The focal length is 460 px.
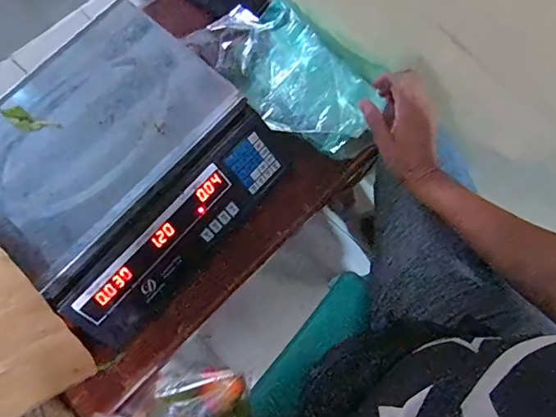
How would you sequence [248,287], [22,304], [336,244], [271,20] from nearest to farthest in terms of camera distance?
[22,304] → [271,20] → [248,287] → [336,244]

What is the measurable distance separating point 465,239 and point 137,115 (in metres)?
0.42

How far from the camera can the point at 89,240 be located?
51.7 centimetres

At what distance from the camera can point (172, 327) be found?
0.60 meters

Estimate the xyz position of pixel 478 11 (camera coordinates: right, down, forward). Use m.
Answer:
(0.196, -0.192, 0.440)

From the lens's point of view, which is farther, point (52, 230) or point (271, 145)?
point (271, 145)

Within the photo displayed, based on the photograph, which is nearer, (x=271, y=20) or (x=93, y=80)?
(x=93, y=80)

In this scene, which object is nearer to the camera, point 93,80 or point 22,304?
point 22,304

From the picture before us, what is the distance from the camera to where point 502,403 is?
0.823ft

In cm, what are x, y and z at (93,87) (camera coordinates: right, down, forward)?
(-23.1, -15.2, 58.9)

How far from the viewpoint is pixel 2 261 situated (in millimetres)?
467

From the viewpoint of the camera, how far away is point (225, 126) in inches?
22.88

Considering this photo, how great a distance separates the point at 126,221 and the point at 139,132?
11.3 centimetres

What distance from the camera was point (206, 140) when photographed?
1.885 feet

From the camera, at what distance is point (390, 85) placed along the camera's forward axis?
0.52 m

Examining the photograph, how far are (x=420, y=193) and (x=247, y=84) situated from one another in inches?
12.11

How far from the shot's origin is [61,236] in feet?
1.75

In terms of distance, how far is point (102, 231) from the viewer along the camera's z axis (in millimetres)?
520

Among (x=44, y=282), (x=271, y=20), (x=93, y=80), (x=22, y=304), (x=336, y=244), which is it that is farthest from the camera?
(x=336, y=244)

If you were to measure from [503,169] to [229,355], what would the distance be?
22.71 inches

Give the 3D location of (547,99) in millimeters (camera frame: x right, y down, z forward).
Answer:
(276, -111, 457)

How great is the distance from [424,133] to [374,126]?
0.06 m

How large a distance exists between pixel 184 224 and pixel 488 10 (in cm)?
41.3
